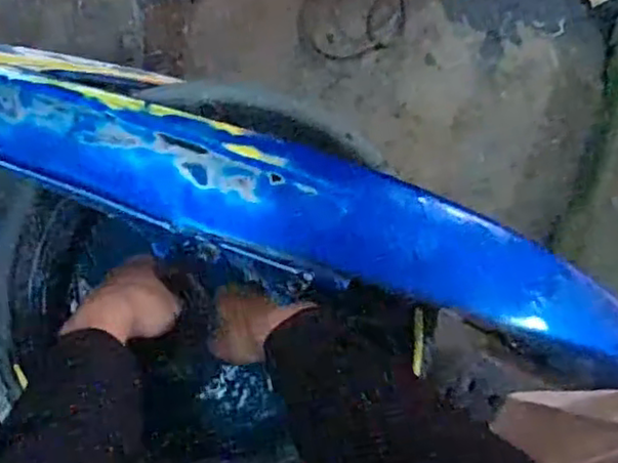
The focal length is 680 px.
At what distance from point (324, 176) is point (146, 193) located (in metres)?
0.133

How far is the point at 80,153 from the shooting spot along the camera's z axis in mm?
499

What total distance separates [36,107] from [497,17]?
62.7 cm

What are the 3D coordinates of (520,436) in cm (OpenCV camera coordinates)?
(17.7, 17.5, 62.2)

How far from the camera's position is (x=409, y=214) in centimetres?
51.6

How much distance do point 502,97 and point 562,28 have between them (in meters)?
0.120

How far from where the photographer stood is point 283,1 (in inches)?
32.47

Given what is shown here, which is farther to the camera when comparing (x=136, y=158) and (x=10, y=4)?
(x=10, y=4)

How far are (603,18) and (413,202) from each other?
1.851ft

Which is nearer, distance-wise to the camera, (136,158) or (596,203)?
(136,158)

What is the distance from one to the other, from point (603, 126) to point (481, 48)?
17.2cm

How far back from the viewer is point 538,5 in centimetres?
91.1

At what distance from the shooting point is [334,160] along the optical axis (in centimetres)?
51.8

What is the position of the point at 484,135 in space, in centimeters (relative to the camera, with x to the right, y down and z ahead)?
(21.6, -12.2, 89.6)

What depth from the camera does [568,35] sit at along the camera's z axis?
91.7cm

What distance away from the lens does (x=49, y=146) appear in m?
0.501

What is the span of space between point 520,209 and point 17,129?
614mm

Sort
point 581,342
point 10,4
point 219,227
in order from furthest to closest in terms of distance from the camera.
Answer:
point 10,4 → point 581,342 → point 219,227

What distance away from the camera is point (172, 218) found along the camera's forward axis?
0.489 meters

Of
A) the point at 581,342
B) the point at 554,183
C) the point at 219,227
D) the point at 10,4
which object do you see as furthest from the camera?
the point at 554,183

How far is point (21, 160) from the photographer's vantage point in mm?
504

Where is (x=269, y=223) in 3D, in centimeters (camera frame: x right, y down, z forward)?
(-3.0, -0.6, 49.8)
